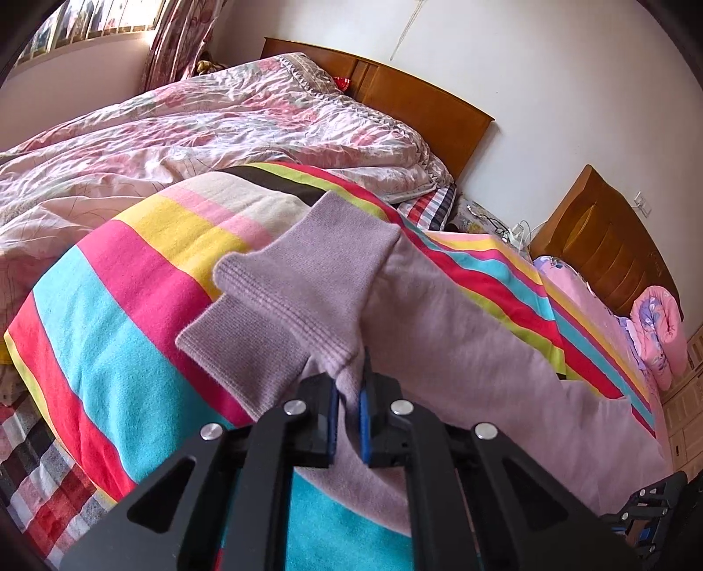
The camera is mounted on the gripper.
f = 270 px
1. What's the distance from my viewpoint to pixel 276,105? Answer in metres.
1.031 metres
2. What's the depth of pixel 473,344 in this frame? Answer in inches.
7.6 inches
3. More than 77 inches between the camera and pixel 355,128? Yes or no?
No
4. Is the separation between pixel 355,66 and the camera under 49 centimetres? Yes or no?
No
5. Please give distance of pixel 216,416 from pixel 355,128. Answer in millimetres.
1212 millimetres
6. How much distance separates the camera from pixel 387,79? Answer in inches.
45.9 inches
